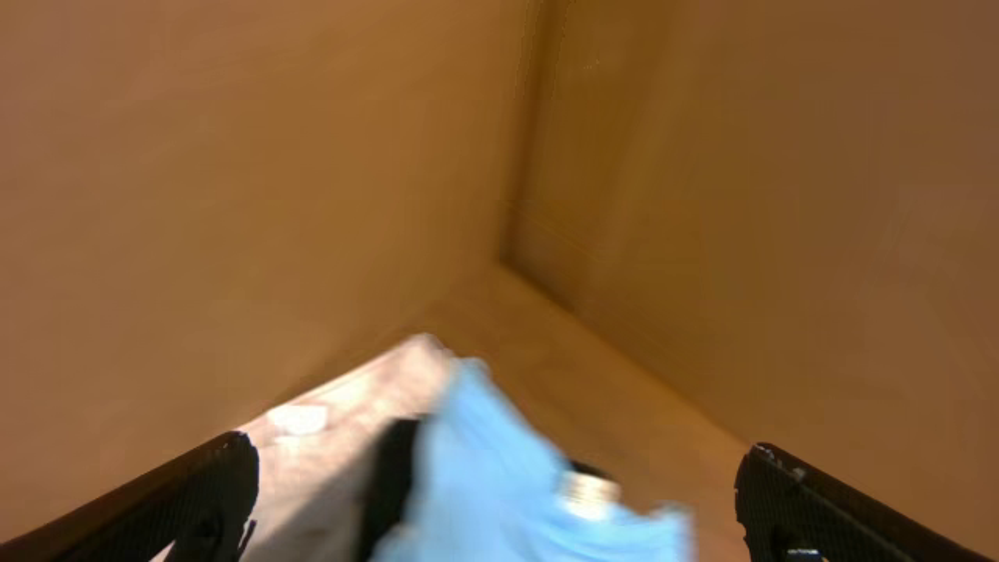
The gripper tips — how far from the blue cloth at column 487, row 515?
0.159 m
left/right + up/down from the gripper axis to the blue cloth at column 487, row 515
left by 0.006 m, down by 0.129 m
